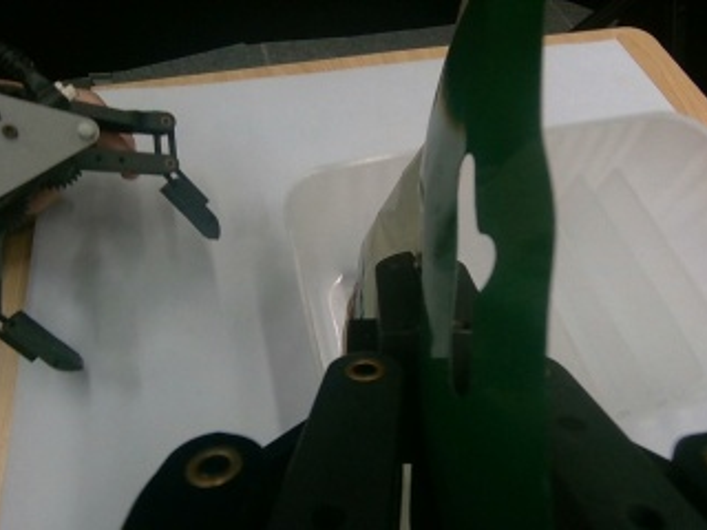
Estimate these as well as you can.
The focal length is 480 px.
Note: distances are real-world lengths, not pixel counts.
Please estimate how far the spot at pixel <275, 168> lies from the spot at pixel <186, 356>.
148 millimetres
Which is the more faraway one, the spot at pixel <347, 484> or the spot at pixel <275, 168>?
the spot at pixel <275, 168>
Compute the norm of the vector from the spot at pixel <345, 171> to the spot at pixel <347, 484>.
198 millimetres
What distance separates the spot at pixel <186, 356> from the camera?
282 millimetres
